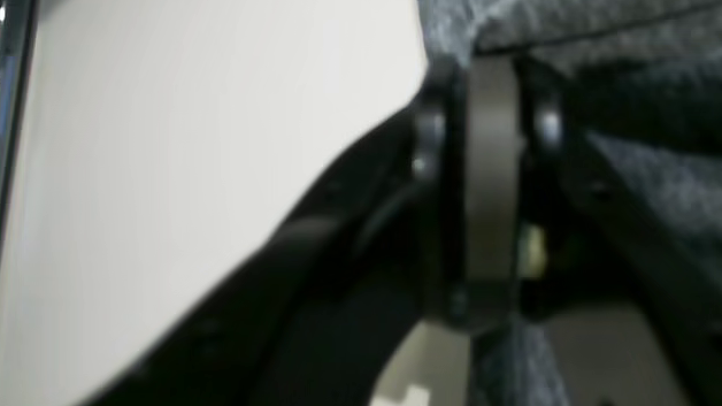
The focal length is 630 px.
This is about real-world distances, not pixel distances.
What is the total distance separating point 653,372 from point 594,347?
1.8cm

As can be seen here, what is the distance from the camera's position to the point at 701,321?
6.2 centimetres

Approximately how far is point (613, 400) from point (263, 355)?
0.137 feet

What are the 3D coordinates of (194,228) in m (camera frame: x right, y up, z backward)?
(-0.060, -0.009, -0.253)

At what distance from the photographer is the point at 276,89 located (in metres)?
0.229

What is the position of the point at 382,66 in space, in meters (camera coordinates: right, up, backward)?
(0.007, 0.042, -0.190)

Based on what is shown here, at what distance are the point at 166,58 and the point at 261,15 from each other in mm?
71

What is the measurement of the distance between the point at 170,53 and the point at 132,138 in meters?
0.042

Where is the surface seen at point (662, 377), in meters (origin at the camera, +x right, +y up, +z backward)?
(0.030, -0.018, -0.060)

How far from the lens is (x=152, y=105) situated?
29.8 centimetres

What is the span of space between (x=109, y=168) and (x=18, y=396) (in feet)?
0.383

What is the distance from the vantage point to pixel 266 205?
0.221 m

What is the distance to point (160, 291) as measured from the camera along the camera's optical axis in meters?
0.262

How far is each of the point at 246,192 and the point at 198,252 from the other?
33 mm

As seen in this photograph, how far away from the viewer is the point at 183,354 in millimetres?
67

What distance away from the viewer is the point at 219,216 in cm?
24.2

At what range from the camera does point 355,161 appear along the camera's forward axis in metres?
0.097

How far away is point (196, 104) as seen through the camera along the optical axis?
0.883 feet
